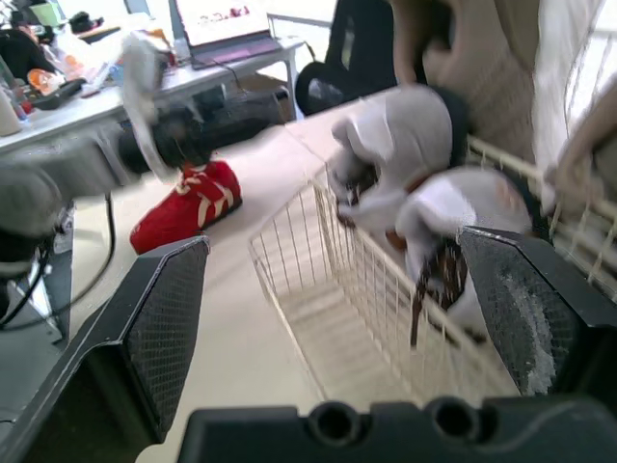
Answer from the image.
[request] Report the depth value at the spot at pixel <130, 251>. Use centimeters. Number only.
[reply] 50
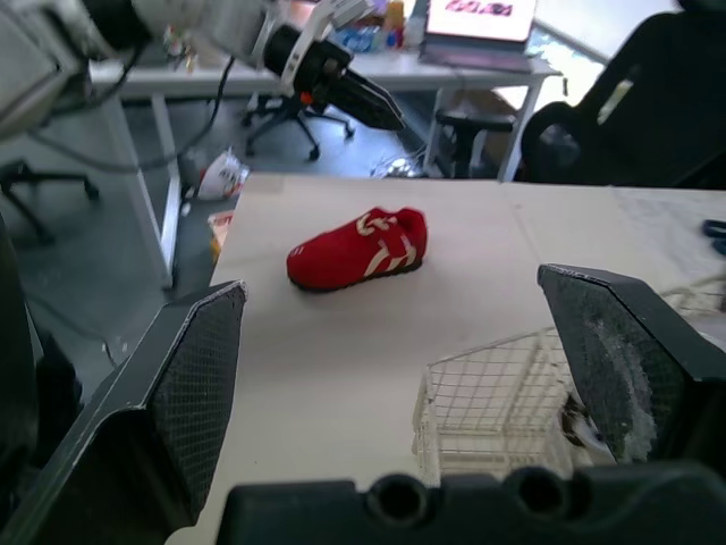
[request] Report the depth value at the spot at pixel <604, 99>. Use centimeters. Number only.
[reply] 116
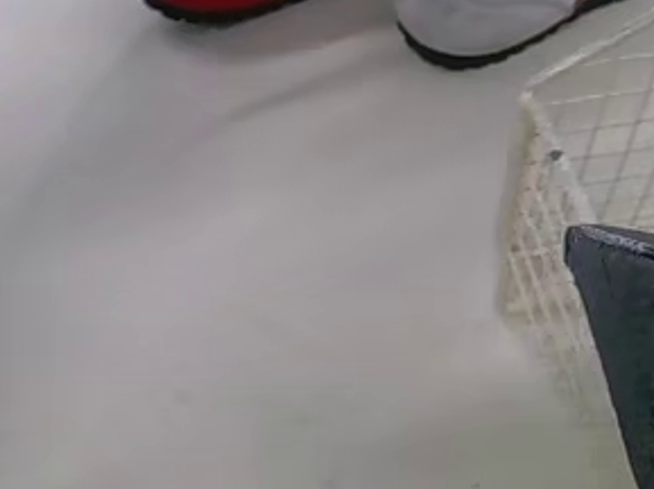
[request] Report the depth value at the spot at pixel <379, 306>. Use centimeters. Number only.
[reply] 35
